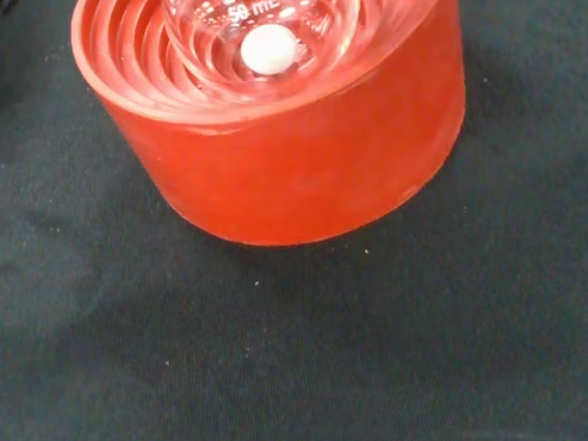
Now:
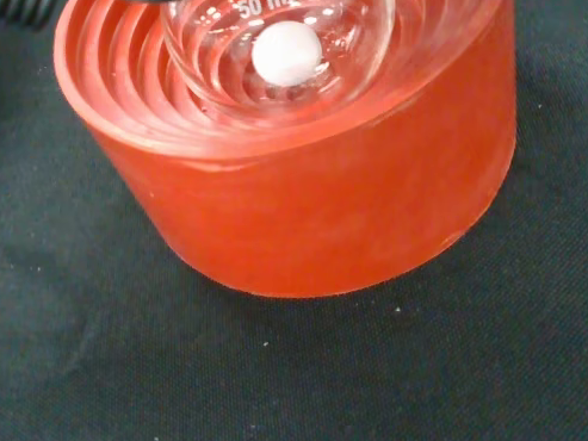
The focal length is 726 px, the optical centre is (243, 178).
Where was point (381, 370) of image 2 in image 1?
[352, 299]
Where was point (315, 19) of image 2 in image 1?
[294, 9]
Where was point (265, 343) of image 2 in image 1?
[256, 283]
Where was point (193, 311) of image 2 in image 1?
[194, 260]
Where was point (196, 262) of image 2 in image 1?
[195, 218]
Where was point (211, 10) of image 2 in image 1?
[205, 4]
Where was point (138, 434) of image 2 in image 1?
[151, 360]
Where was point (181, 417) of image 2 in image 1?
[187, 345]
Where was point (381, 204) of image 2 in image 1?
[349, 161]
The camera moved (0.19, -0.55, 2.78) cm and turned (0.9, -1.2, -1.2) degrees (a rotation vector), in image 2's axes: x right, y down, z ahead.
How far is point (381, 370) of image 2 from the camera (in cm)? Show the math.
Match in image 1: (352, 299)
Lens distortion: small
Without the rotation = (352, 299) rotated by (-0.9, 1.2, 1.2) degrees = (365, 314)
Shift in y = 314 - 370 = -56 px
Pixels from centre = 314 - 178 = 136 px
Depth = (focal length * move down - pixels from centre * move ahead) / shift = (726 * (-0.55) - 136 * 2.78) / (-56) = (-399.3 - 378.08) / (-56) = -777.38 / (-56) = 13.9 cm
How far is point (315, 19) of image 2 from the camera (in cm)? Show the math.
Match in image 1: (294, 9)
Lens distortion: small
Without the rotation = (294, 9) rotated by (-0.9, 1.2, 1.2) degrees = (313, 22)
Shift in y = 22 - 19 = 3 px, too small to triangulate
Estimated depth: about 14.4 cm
